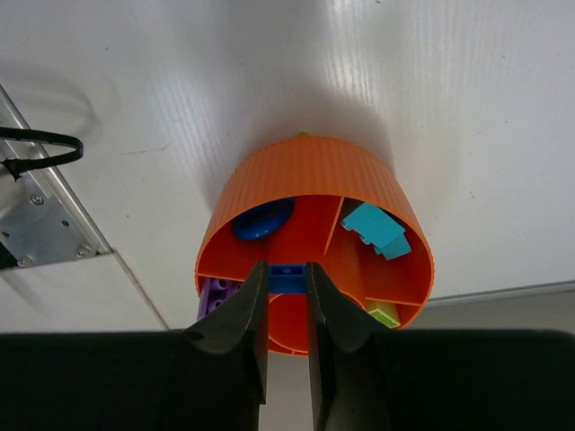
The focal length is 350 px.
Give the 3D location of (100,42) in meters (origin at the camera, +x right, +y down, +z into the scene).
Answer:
(-0.124, -0.114, 0.224)

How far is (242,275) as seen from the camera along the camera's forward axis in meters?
0.22

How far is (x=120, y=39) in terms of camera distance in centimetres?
22.3

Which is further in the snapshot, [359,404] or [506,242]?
[506,242]

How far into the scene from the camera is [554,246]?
322mm

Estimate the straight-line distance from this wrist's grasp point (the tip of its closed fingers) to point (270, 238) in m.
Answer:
0.10

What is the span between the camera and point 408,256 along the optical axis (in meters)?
0.25

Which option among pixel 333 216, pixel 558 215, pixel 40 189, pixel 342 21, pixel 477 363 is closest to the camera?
pixel 477 363

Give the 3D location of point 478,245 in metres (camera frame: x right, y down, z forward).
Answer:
(0.169, 0.024, 0.323)

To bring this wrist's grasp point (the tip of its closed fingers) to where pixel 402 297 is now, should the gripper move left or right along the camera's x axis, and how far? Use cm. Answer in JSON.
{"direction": "right", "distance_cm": 7.4}

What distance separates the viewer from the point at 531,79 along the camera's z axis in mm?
234

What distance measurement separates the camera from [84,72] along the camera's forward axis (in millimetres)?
235

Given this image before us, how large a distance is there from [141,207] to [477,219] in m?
0.29

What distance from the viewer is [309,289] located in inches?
4.39

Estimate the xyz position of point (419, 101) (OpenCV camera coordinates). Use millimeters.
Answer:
(87, -83, 244)

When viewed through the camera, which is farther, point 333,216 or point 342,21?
point 342,21

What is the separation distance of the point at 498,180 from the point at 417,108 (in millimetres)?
96

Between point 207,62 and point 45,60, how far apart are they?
108 mm

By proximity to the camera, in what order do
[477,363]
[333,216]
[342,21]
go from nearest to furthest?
[477,363], [333,216], [342,21]

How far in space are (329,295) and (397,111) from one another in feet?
0.61

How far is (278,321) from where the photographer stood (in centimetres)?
22.4

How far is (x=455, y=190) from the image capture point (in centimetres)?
28.8

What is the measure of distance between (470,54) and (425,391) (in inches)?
9.90

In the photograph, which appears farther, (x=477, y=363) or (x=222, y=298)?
(x=222, y=298)

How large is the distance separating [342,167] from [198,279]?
11.2 centimetres

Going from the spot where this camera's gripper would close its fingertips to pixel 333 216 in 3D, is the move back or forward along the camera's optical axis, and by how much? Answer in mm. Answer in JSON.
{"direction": "forward", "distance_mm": 44}

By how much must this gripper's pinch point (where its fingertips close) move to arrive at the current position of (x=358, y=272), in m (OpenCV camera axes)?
(0.043, 0.012, 0.074)
